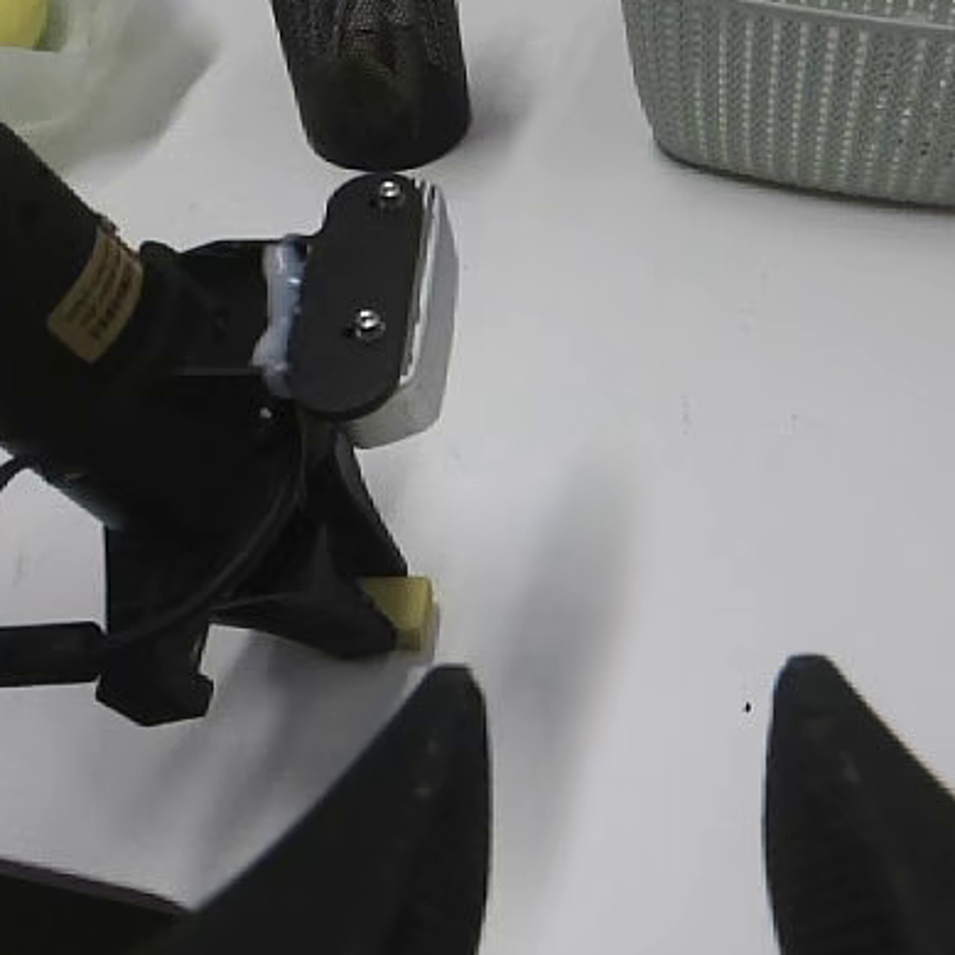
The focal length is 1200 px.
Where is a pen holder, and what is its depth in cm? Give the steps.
Location: (367, 57)
Endpoints: (289, 73), (462, 50)
Size in the image = √((462 − 289)² + (73 − 50)²) = 175 px
Actual size ≈ 7.2 cm
Distance = focal length × actual size ÷ size in the image = 1200 × 7.2 ÷ 175 = 49.4 cm
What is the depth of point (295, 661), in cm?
37.9
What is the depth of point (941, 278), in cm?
48.4
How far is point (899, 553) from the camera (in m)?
0.40
